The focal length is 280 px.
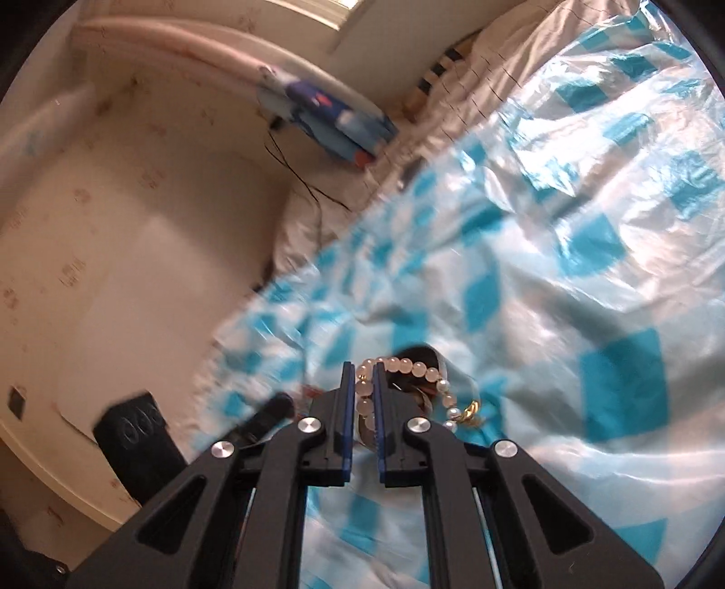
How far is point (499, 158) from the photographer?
0.30 meters

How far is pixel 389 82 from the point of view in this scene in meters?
0.72

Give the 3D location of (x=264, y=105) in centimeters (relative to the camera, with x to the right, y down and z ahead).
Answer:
(-32.4, -64.4, 69.2)

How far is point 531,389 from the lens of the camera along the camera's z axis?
14.9 centimetres

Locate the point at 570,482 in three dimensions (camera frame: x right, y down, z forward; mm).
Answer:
(111, 96, 95)

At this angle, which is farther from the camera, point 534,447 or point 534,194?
point 534,194

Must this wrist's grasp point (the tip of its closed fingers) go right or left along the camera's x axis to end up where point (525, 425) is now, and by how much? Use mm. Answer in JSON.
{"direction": "right", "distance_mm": 100}

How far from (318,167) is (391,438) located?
3.250 feet

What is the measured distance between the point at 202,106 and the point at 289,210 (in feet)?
2.64

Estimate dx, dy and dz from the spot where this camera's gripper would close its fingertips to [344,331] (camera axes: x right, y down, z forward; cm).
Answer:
(-3.0, 0.3, 27.1)

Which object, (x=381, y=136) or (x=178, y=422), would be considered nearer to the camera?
(x=178, y=422)

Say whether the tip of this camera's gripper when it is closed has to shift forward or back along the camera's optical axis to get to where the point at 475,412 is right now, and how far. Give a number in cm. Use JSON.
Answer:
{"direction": "forward", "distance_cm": 4.8}

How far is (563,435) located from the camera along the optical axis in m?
0.12

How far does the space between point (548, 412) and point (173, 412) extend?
3.193 ft

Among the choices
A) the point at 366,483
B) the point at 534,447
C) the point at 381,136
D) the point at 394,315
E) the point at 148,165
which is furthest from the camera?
the point at 148,165

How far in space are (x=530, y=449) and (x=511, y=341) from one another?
0.267ft

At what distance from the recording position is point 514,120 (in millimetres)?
300

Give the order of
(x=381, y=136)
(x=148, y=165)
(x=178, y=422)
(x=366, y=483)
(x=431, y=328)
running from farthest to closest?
(x=148, y=165)
(x=381, y=136)
(x=178, y=422)
(x=431, y=328)
(x=366, y=483)

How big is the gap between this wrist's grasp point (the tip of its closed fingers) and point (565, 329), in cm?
13.2

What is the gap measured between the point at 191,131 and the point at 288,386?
134.3 centimetres

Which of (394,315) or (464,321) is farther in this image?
(394,315)

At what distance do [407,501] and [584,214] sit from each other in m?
0.28

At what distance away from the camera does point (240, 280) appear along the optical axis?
38.38 inches

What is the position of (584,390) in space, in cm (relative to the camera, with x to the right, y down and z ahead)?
(12.8, 5.1, 11.9)

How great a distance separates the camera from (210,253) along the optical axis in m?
0.93

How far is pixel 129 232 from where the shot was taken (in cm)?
75.2

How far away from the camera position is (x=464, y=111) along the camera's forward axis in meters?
0.48
